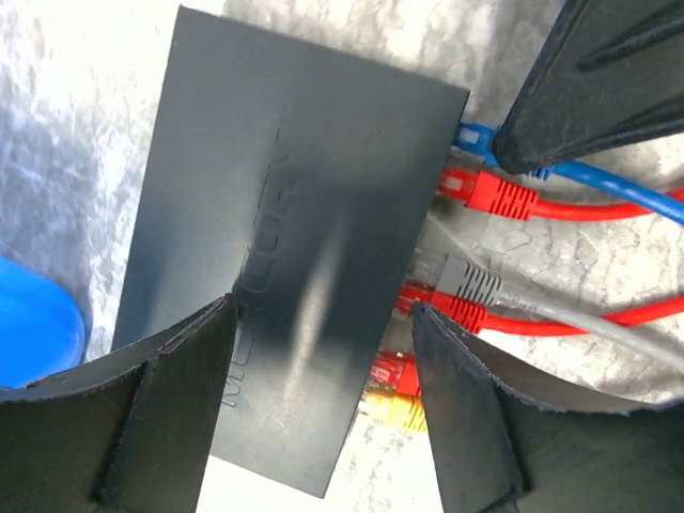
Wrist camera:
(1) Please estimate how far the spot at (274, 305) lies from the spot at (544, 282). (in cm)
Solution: 10.3cm
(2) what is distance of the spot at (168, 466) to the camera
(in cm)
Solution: 9.4cm
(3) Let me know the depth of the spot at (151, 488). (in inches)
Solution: 3.4in
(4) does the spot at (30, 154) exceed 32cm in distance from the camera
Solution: no
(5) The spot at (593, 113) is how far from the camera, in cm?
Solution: 11.3cm
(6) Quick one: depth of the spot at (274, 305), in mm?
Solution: 150mm
